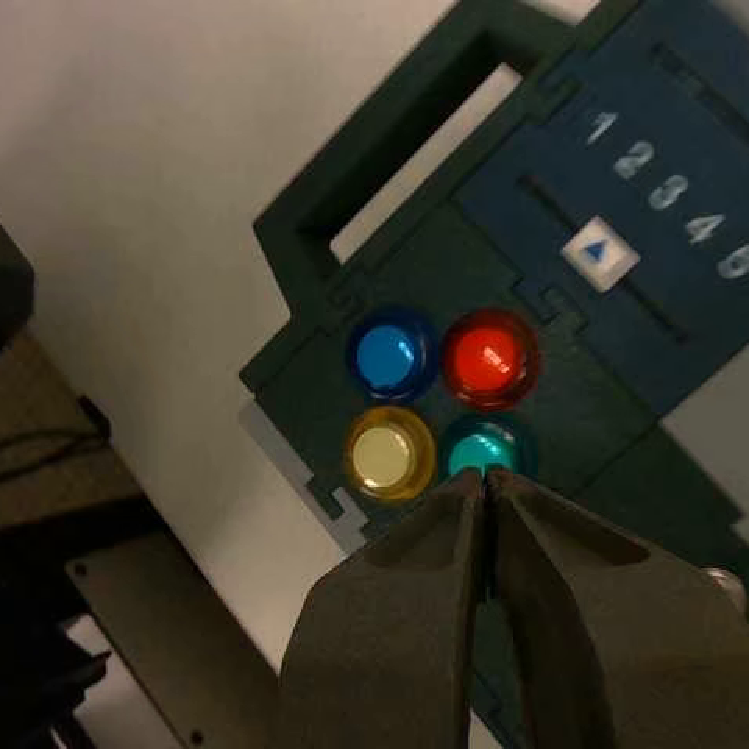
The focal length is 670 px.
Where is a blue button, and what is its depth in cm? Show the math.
Position in the image: (384, 358)
Opposite edges: (386, 325), (386, 389)
Size in pixels = 389 - 325 = 64 px
Physical size ≈ 2.2 cm
Distance = focal length · physical size / size in pixels = 670 · 2.2 / 64 = 23.0 cm
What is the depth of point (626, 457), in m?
0.21
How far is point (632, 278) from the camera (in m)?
0.21
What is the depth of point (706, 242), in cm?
20.7
